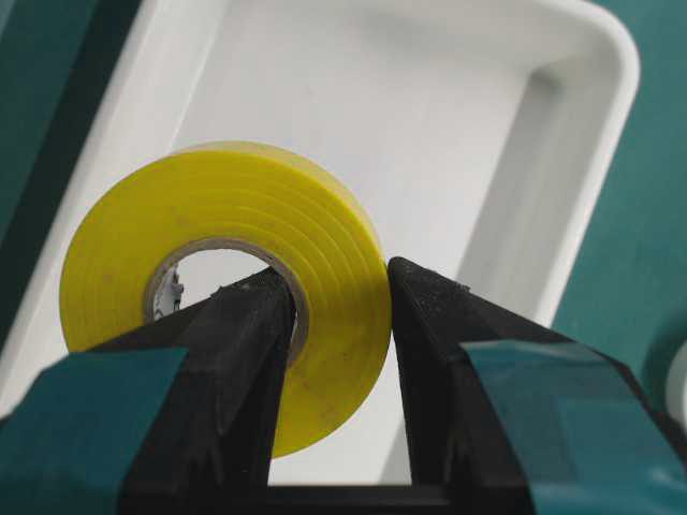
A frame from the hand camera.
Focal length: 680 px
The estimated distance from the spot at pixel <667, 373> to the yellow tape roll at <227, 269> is 22.9 centimeters.
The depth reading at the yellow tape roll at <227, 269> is 32.5 centimeters.
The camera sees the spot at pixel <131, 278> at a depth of 14.3 centimeters.
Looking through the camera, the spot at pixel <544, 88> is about 34.6 centimeters away.
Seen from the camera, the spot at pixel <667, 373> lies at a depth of 34.7 centimeters.
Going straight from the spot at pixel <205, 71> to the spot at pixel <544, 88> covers 17.2 centimeters.
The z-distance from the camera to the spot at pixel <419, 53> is 34.7 centimeters.
